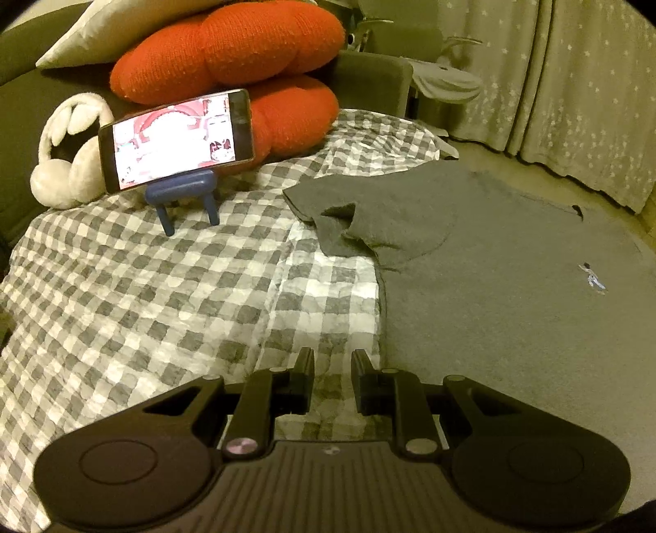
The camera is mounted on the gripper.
Compare point x=417, y=110 with point x=243, y=53: which one is closer to the camera?
A. point x=417, y=110
B. point x=243, y=53
B
How far is point x=567, y=395 from point x=415, y=76?
A. 60.2 cm
B. 30.6 cm
C. 118.6 cm
C
Distance from point x=197, y=407 to point x=297, y=124?
A. 21.9 cm
B. 12.9 cm
C. 62.6 cm
D. 37.0 cm
D
Would point x=415, y=76 be farther from the viewpoint than point x=197, y=407?
A. Yes
B. No
A
So how far away from us is point x=370, y=138 in this picture?
A. 21.8 cm
B. 46.9 cm
B
Depth estimate for point x=567, y=395, please.
A. 27.8 cm
B. 84.9 cm
C. 48.6 cm
D. 15.9 cm
D
